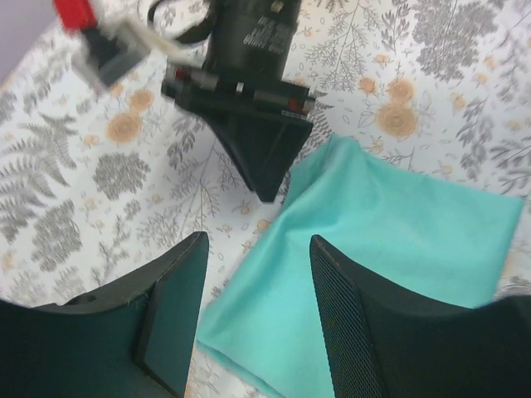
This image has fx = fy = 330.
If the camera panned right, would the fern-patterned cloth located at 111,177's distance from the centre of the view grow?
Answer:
yes
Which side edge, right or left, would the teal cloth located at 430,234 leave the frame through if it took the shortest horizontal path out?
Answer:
right
